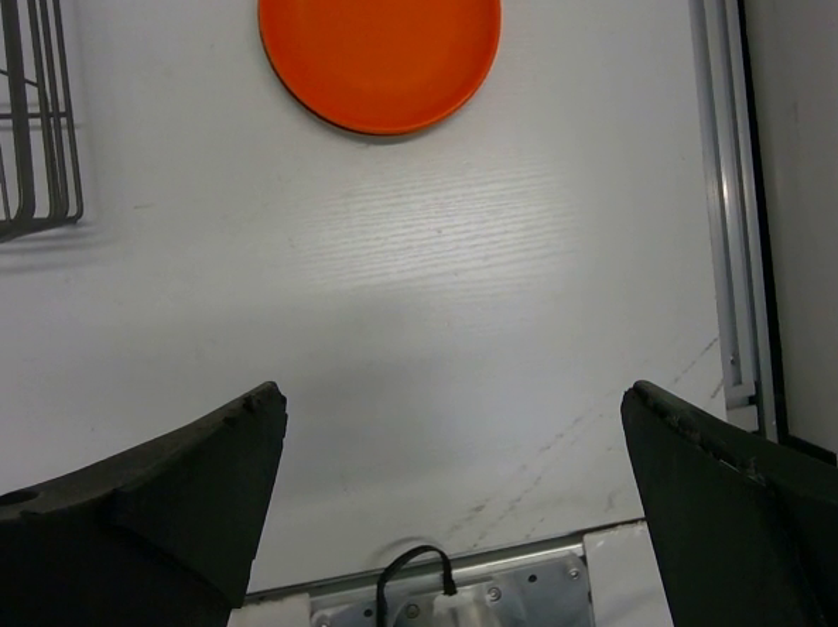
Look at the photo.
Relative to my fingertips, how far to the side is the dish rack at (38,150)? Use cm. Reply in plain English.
The lateral shift required before the jaws line up with the dish rack at (38,150) is 25.9 centimeters left.
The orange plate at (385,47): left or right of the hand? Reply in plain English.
To line up with the orange plate at (385,47), the gripper must shift left.
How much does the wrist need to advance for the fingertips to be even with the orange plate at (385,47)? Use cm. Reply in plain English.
The approach depth from the fingertips to the orange plate at (385,47) is about 29.5 centimeters.
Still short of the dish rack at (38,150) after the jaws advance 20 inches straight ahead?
no
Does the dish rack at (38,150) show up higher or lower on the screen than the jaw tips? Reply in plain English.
The dish rack at (38,150) is higher in the photo.
